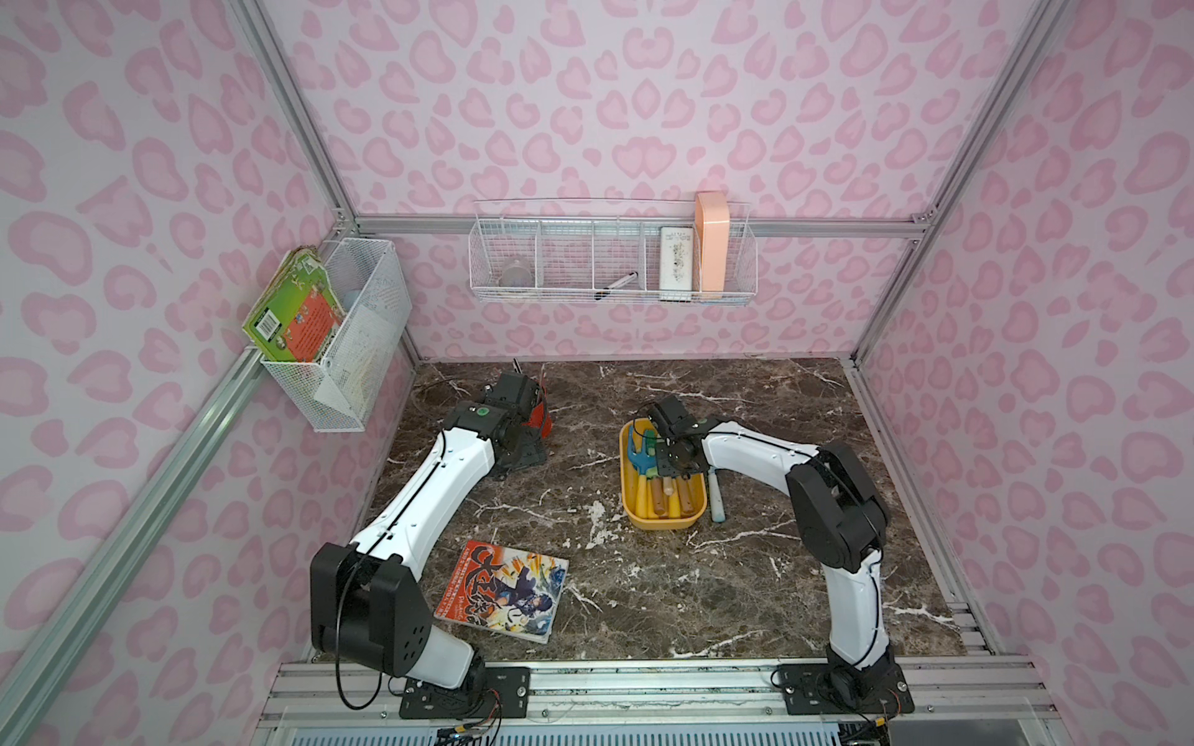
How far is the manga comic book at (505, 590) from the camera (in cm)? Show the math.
Real span ≈ 21.0 cm
Opposite edges: (450, 577), (560, 602)
Span in pixels = √((560 − 450)² + (602 − 577)²) = 113 px
Focal length ≈ 470 px
Distance from the camera = focal length × real span ÷ span in pixels = 470 × 21.0 ÷ 113 = 87.3 cm
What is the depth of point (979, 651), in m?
0.817
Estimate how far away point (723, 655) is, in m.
0.789
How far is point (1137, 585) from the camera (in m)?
0.630
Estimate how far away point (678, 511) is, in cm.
93.3
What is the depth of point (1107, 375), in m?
0.662
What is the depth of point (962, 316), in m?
0.928
